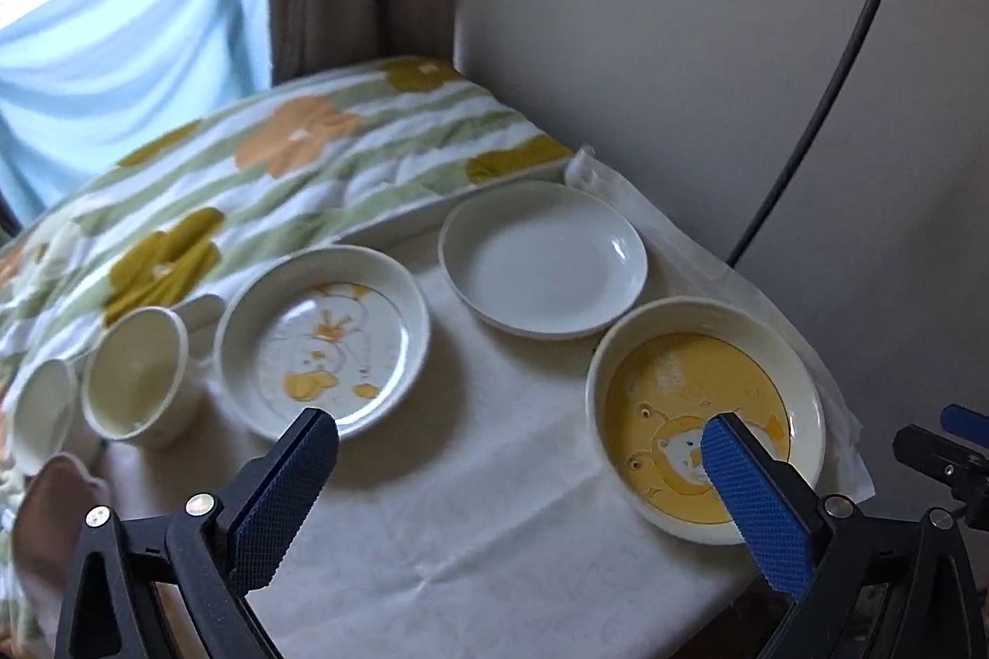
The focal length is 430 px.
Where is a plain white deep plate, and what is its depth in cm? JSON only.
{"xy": [539, 259], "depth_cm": 39.6}
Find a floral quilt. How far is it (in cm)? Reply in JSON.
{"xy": [254, 183], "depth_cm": 71.1}
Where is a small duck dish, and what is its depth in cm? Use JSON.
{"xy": [329, 331], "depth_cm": 32.9}
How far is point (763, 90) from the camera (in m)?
0.549
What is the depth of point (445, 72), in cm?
101.3
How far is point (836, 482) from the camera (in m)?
0.252
